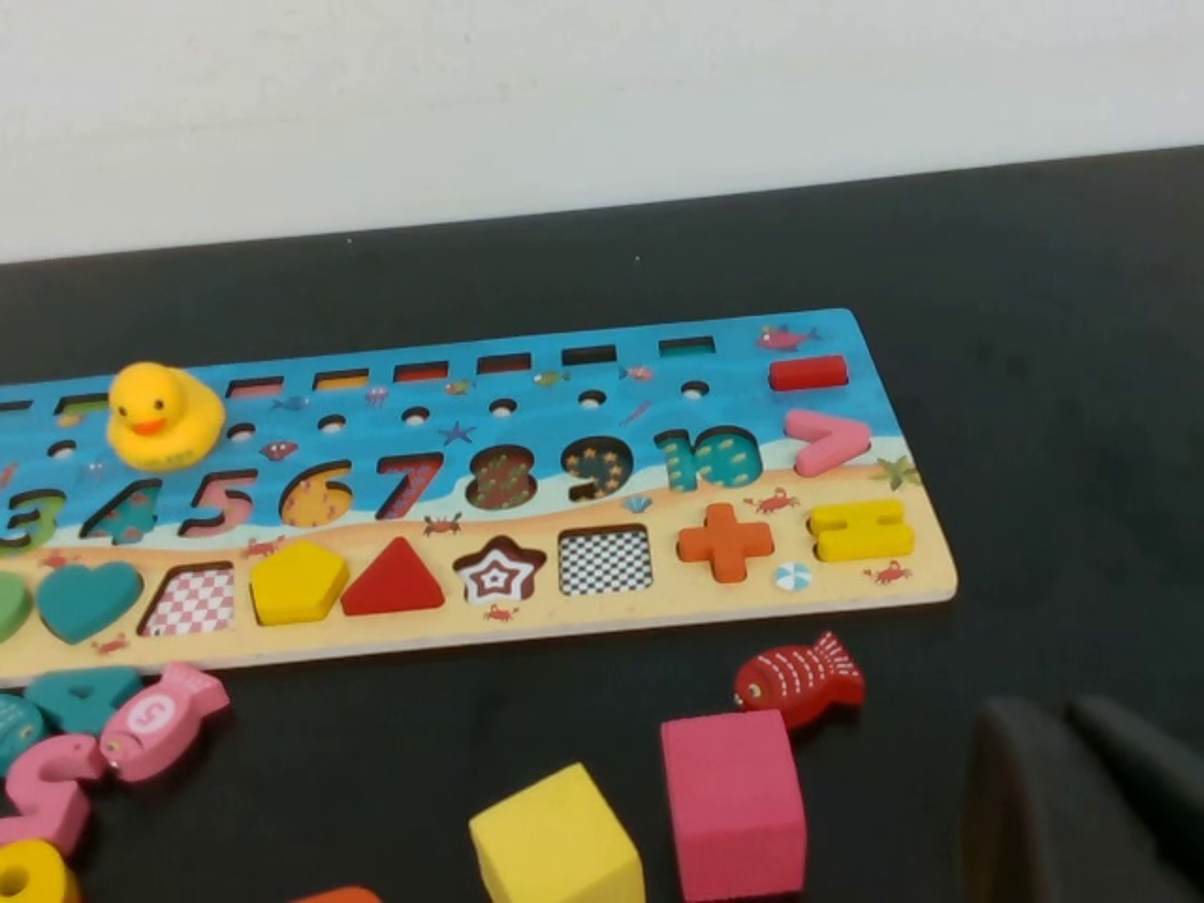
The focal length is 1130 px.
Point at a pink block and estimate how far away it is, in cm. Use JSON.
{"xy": [728, 762], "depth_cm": 34.6}
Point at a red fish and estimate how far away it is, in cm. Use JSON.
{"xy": [796, 681], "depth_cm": 40.3}
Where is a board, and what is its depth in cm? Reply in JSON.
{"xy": [540, 469], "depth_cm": 50.3}
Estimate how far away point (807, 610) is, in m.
0.437
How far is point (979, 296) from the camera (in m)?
0.583
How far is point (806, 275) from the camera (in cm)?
60.5
